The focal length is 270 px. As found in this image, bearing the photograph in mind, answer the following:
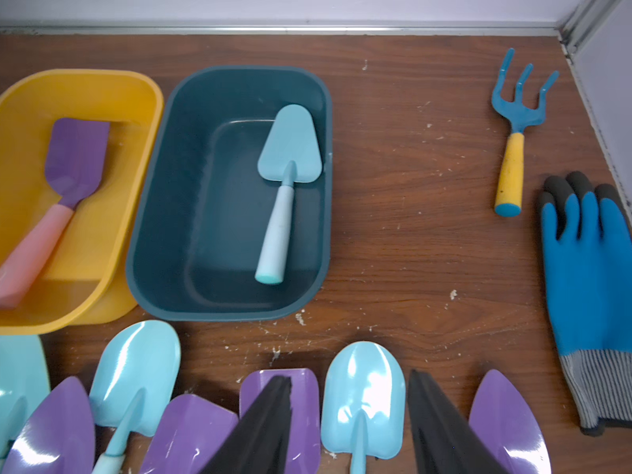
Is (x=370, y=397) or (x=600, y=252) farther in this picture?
(x=600, y=252)

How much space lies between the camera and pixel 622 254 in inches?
9.94

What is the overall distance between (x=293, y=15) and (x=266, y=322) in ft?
1.39

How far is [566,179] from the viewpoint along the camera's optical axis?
30.3 centimetres

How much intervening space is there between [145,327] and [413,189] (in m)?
0.32

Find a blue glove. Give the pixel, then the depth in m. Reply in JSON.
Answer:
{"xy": [595, 279], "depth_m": 0.257}

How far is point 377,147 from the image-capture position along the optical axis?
13.41 inches

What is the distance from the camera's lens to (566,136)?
1.102ft

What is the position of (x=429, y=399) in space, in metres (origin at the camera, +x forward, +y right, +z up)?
(0.071, 0.032, -0.042)

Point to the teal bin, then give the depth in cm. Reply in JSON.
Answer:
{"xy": [196, 205], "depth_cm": 31.3}

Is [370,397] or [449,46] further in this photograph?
[449,46]

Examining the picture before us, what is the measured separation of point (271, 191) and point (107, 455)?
26.4cm

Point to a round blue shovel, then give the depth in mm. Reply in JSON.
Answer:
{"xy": [365, 414], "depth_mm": 234}

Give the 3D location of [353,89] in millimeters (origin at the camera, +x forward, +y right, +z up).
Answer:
(377, 55, 195)

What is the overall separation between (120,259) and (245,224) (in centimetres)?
11.5

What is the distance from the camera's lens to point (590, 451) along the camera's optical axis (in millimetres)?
219

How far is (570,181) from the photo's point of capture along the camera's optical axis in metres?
0.30

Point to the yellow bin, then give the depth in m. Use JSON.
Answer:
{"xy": [73, 76], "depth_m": 0.306}

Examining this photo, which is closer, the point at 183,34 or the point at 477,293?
the point at 477,293

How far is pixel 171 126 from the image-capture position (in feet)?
0.93

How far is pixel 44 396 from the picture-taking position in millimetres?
257

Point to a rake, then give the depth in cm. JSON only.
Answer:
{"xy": [514, 123], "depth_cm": 33.1}
